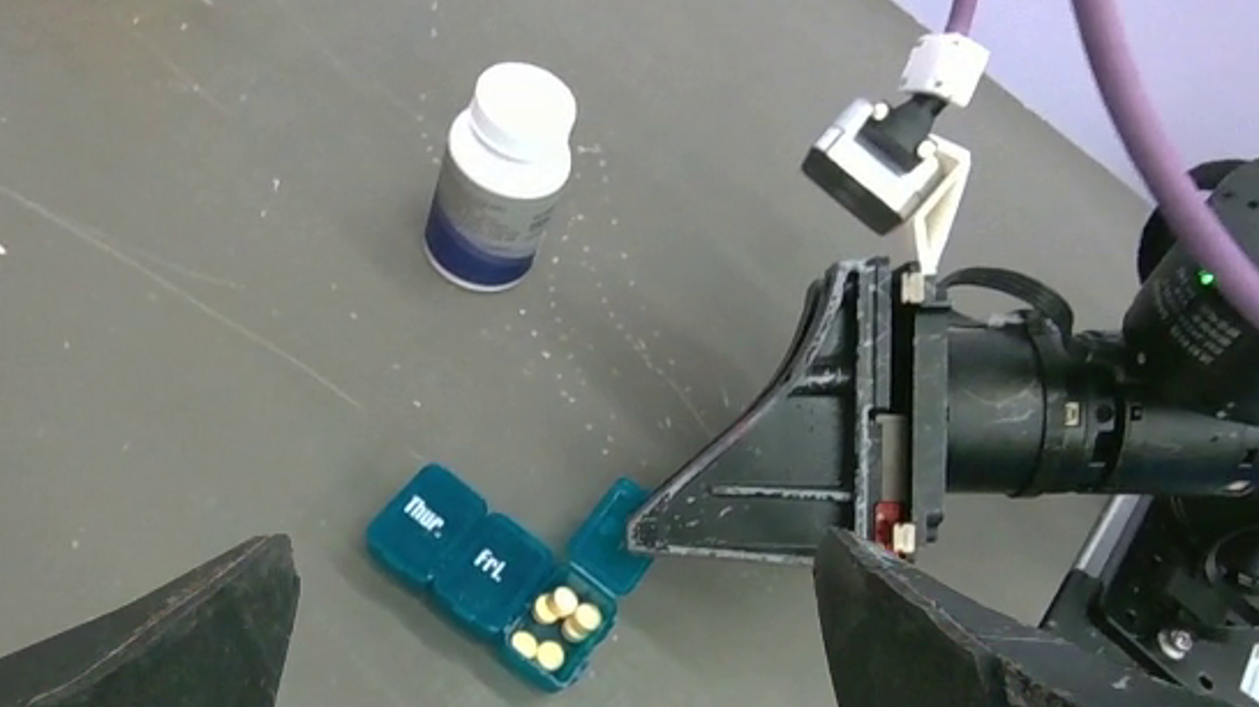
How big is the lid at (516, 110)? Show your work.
Real size ≈ 3.8 cm
Opposite edges: (474, 99), (572, 125)
Size in pixels = √((572 - 474)² + (125 - 99)²) = 101 px
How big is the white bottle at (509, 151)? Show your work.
Real size ≈ 9.6 cm
Opposite edges: (475, 290), (531, 66)
Size in pixels = √((531 - 475)² + (290 - 66)²) = 231 px
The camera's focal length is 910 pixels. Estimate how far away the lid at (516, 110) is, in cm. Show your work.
Depth = focal length × real size / size in pixels = 910 × 3.8 / 101 = 34.2 cm
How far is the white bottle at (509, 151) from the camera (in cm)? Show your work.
Depth = focal length × real size / size in pixels = 910 × 9.6 / 231 = 37.8 cm
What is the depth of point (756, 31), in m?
0.572
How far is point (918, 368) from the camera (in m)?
0.273
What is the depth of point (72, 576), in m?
0.294
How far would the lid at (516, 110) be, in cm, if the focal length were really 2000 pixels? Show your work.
Depth = focal length × real size / size in pixels = 2000 × 3.8 / 101 = 75.2 cm
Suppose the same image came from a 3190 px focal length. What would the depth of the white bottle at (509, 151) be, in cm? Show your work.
Depth = focal length × real size / size in pixels = 3190 × 9.6 / 231 = 132.6 cm
